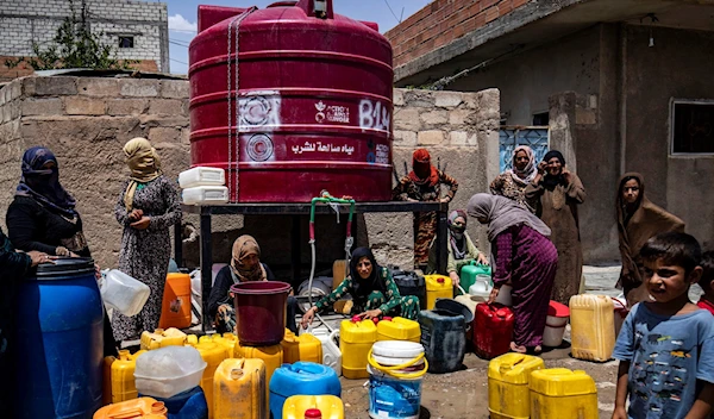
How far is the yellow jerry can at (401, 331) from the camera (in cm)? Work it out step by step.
Edges: (376, 327), (420, 330)
Real span ~ 30.3 cm
Span in pixels = sqrt((420 - 376)**2 + (330 - 327)**2) = 44 px
Focal length ~ 560 px
Distance = focal length * real span / span in pixels = 560 * 30.3 / 44 = 385.6 cm
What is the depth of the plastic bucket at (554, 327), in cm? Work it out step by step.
Edges: (560, 302), (551, 348)
Real span ~ 37.5 cm
Span in pixels = sqrt((560 - 551)**2 + (348 - 302)**2) = 47 px
Distance = focal length * real span / span in pixels = 560 * 37.5 / 47 = 446.8 cm
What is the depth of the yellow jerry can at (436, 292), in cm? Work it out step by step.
Edges: (431, 274), (431, 309)
Real span ~ 32.0 cm
Span in pixels = 309 - 274 = 35 px
Distance = focal length * real span / span in pixels = 560 * 32.0 / 35 = 512.0 cm
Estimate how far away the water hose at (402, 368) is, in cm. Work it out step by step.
Edges: (367, 362), (428, 367)
Real span ~ 32.6 cm
Span in pixels = sqrt((428 - 367)**2 + (367 - 362)**2) = 61 px
Distance = focal length * real span / span in pixels = 560 * 32.6 / 61 = 299.3 cm
